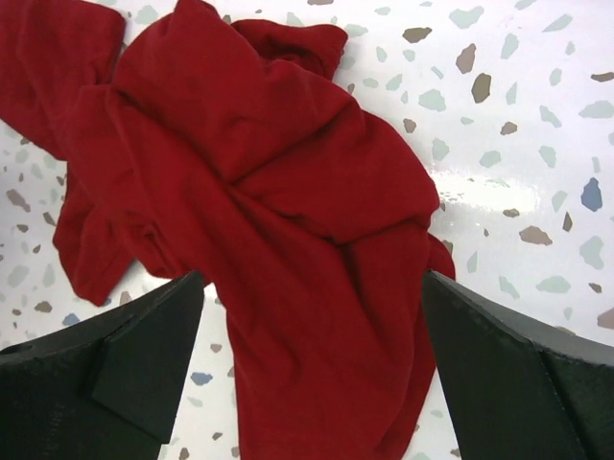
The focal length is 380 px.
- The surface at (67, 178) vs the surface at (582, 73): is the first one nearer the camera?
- No
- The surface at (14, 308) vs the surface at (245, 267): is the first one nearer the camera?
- No
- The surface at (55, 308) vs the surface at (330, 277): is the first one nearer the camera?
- No
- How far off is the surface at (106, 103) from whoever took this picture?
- About 24.9 cm
